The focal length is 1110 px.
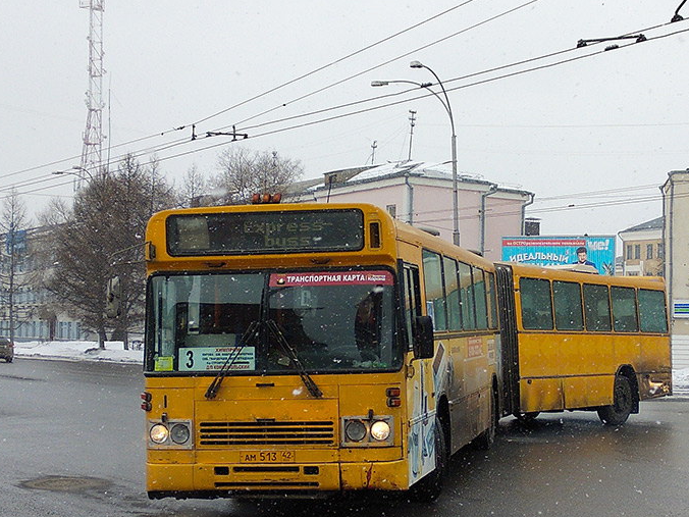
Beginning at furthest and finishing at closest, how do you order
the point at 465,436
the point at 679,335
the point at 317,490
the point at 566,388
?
the point at 679,335
the point at 566,388
the point at 465,436
the point at 317,490

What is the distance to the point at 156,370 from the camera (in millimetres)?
9539

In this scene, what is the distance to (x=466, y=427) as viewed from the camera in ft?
43.2

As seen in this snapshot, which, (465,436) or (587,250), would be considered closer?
(465,436)

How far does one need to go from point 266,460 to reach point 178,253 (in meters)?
1.94

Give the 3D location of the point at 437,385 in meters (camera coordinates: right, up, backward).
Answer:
(0.93, -1.27, -11.13)

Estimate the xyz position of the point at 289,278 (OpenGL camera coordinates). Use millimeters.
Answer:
(-464, -173, -9544)

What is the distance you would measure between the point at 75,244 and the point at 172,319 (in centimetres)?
5391

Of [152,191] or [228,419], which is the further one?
[152,191]

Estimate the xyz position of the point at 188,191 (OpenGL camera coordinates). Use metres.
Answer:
(-10.25, 4.43, -73.46)

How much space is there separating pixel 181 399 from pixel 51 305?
73.5 meters

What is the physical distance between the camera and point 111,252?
59792 millimetres

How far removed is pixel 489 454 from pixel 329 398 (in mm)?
6717

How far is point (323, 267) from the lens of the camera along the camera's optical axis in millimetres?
9580

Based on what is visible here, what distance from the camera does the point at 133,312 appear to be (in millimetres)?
60144

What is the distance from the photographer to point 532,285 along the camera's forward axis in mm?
18331

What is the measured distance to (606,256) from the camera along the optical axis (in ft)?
194

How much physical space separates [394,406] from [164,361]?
78.6 inches

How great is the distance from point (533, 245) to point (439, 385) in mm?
45857

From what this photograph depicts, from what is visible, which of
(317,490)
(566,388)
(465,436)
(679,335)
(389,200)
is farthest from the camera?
(389,200)

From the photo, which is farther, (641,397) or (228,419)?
(641,397)

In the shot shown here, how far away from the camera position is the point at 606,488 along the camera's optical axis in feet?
38.9

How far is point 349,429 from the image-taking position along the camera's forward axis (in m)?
9.25
